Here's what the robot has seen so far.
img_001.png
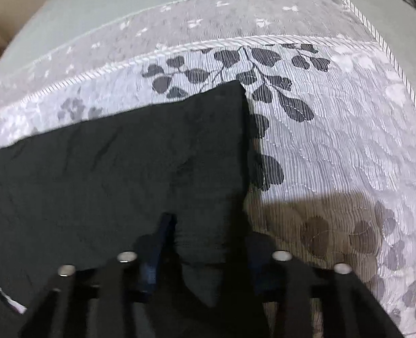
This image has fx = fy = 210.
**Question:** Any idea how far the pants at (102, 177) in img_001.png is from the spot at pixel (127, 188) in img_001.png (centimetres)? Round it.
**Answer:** 3 cm

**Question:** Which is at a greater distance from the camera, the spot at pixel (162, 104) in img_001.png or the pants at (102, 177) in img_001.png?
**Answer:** the spot at pixel (162, 104) in img_001.png

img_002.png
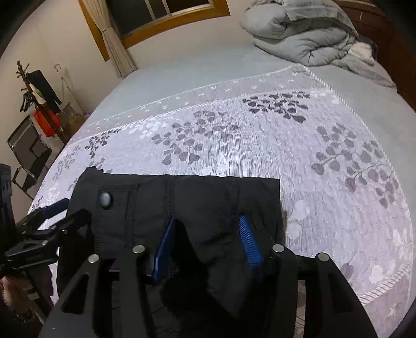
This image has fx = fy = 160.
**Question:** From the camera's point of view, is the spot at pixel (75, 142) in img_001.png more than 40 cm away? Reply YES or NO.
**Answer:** NO

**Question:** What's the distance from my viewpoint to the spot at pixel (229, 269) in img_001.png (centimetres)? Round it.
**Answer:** 11 cm

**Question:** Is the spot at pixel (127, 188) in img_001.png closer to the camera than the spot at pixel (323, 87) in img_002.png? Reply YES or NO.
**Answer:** YES

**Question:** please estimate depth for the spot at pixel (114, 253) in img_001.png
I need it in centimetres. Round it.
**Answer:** 13 cm

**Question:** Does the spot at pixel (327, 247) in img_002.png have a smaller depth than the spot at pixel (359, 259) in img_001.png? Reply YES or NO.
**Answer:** NO

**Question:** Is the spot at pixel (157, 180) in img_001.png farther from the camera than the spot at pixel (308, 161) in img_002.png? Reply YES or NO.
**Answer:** NO

